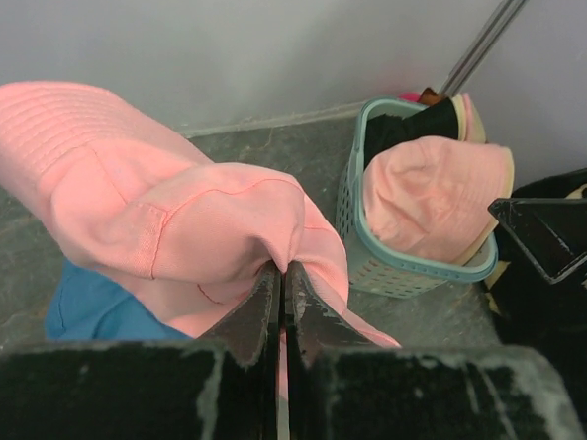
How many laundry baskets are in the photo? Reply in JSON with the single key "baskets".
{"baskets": 1}
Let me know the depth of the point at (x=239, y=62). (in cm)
60.8 centimetres
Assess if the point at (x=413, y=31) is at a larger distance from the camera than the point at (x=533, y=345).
yes
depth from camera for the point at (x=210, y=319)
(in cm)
16.4 centimetres
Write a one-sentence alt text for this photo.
A black gripper holds up a pink cloth item near a pale green plastic basket with more fabric in it.
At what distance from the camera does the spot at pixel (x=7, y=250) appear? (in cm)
53.1 centimetres
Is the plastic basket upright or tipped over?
The basket is standing upright.
